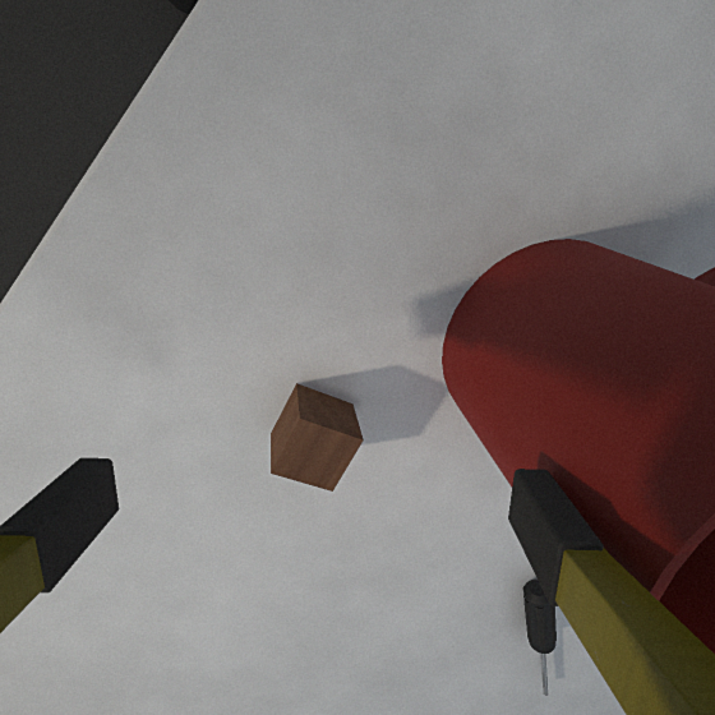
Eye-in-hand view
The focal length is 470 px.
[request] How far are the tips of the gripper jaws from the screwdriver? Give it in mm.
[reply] 206 mm
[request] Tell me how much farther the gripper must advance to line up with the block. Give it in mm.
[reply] 48 mm
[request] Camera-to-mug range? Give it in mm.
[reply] 103 mm
